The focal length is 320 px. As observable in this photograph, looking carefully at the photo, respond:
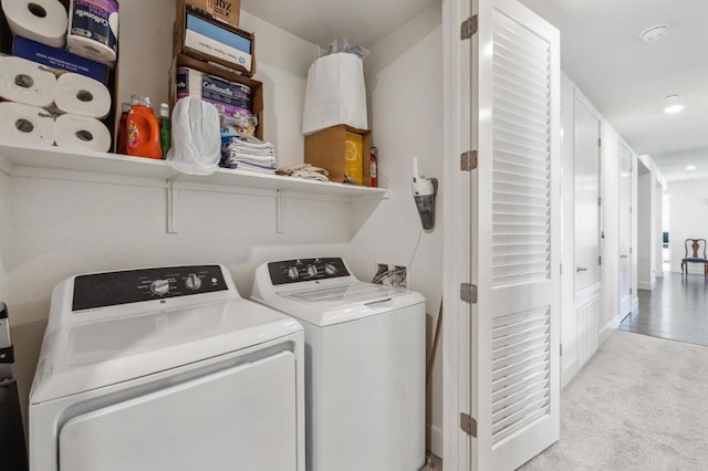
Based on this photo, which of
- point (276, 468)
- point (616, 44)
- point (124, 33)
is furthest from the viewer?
point (616, 44)

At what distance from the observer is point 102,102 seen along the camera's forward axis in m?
1.17

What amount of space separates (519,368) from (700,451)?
3.93ft

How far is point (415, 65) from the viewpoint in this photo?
1887mm

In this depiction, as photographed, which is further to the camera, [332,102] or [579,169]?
[579,169]

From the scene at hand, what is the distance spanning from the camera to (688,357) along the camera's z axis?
3.03 m

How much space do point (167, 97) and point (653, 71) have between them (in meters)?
3.54

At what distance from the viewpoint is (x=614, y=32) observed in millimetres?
2078

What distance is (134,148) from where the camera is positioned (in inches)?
48.7

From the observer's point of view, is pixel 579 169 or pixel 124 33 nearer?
pixel 124 33

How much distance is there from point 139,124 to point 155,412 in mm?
1047

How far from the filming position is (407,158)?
76.5 inches

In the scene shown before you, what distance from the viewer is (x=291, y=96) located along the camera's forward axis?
207 centimetres

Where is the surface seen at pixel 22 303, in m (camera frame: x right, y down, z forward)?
(-1.29, 0.27, 1.24)

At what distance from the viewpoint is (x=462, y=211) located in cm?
149

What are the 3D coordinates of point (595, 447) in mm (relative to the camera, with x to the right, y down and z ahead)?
(1375, 1205, 1813)

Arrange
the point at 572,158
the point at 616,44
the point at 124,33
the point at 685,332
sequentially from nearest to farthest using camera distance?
the point at 124,33 < the point at 616,44 < the point at 572,158 < the point at 685,332

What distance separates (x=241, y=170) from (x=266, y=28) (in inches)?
42.1

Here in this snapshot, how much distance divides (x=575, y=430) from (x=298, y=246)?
2073 millimetres

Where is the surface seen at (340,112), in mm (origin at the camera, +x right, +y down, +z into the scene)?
(-80, -712, 1840)

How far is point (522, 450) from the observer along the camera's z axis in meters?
1.64

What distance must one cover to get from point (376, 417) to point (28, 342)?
4.73 feet
